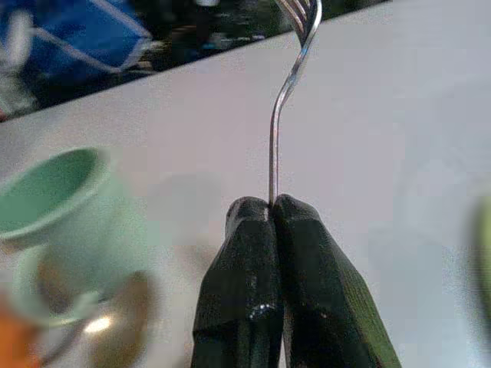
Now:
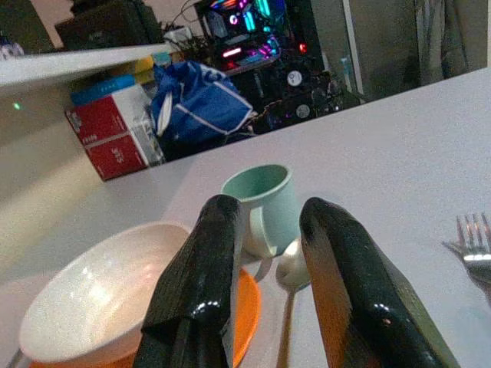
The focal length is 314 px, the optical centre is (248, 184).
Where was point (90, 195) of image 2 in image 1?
out of view
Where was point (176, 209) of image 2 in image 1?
hidden
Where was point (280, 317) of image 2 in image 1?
out of view
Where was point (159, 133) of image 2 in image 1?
[15, 71]
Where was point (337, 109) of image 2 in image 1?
[259, 38]
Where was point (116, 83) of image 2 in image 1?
out of view
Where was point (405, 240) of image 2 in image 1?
hidden
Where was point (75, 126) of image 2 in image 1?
out of view
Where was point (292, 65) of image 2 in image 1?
out of view
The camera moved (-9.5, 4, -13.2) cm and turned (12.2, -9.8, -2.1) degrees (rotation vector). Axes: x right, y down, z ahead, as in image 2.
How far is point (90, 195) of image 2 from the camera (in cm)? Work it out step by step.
In image 1: out of view, so can't triangulate
Estimated depth ≈ 76.8 cm
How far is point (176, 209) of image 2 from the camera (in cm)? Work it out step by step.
In image 1: hidden, so can't triangulate
Estimated depth ≈ 53.3 cm
